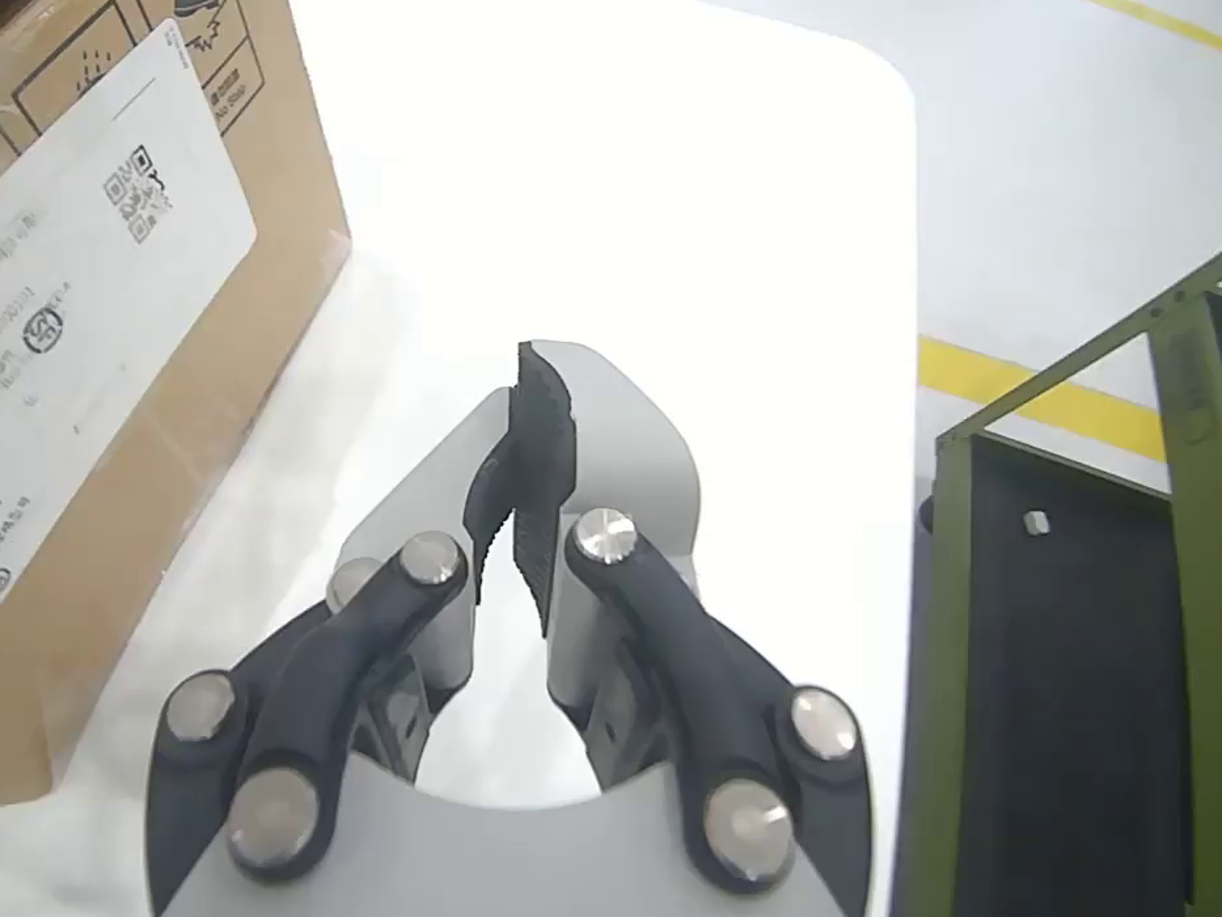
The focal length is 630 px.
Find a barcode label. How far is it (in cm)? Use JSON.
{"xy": [132, 187], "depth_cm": 15.6}
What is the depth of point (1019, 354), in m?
1.050
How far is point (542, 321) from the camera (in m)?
0.282
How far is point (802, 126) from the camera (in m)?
0.348
